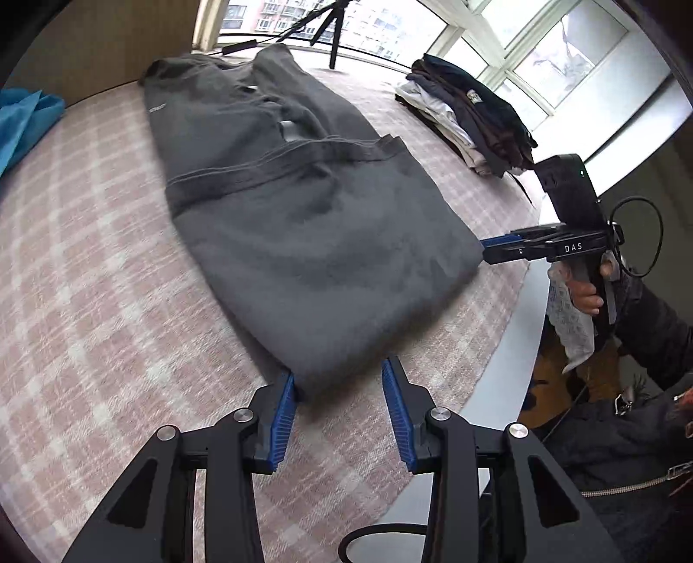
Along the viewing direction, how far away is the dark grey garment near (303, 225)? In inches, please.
7.5 inches
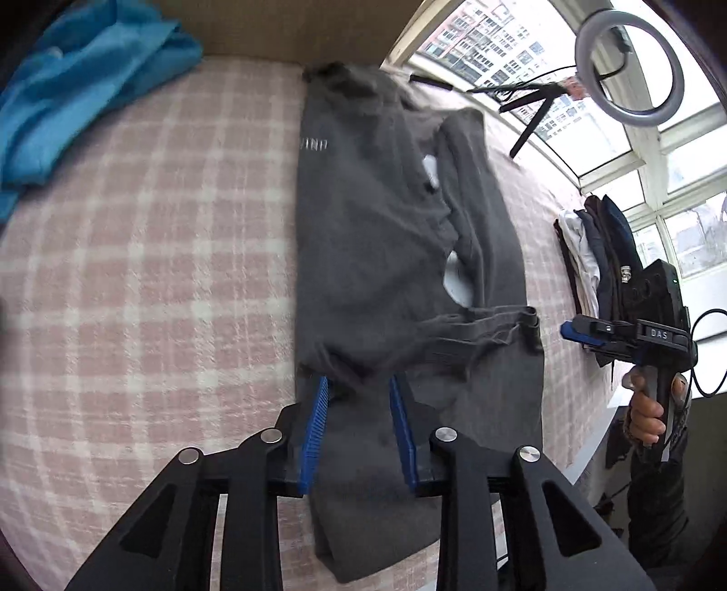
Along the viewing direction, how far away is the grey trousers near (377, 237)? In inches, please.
7.9 inches
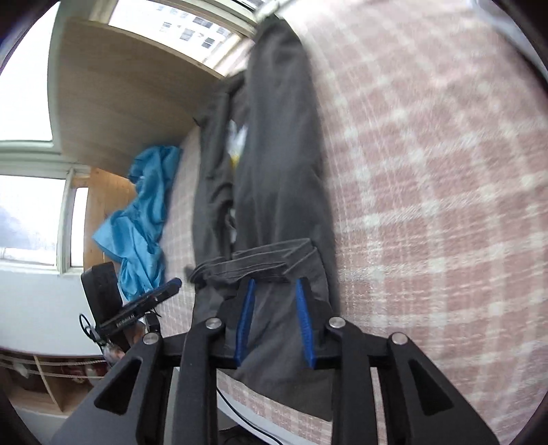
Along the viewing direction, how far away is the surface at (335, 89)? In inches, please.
7.2 inches
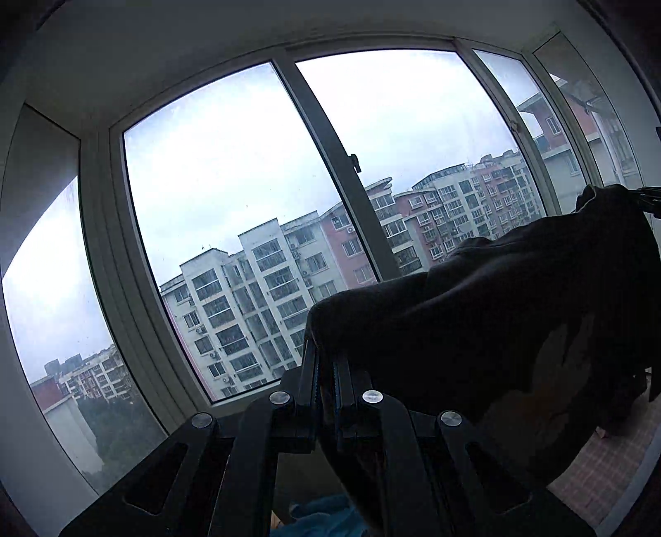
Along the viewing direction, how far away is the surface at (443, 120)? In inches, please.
29.4 inches
